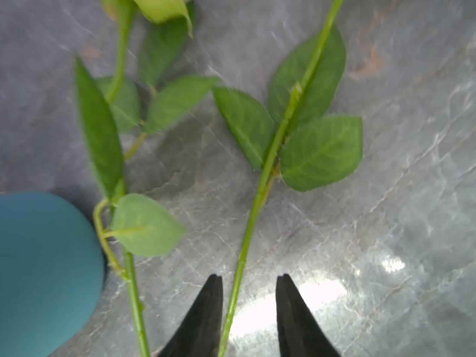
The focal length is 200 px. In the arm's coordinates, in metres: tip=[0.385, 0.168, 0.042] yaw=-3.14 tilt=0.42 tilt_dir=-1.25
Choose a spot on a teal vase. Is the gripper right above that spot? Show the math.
Teal vase: at (32, 264)
Going straight down, the gripper lands at: (255, 254)
Gap right in the image ≈ -0.106 m
Gap up in the image ≈ 0.008 m (measured parallel to the ground, though from here the point appears below the landing spot)
Image right, in the arm's axes = (cos(yaw), sin(yaw)) = (cos(-3.14), sin(-3.14)) = (-1.000, -0.002)
Image up, in the arm's axes = (-sin(yaw), cos(yaw)) = (0.002, -1.000)
Move = gap right × image right + gap up × image up = -0.106 × (-1.000, -0.002) + 0.008 × (0.002, -1.000) = (0.106, -0.008) m
Target = tip + move = (0.385, 0.168) + (0.106, -0.008) = (0.491, 0.160) m
Length of the move = √(0.106² + (-0.008)²) = 0.106 m
Lined up (within 0.02 m)? 0.106 ≥ 0.02, so no
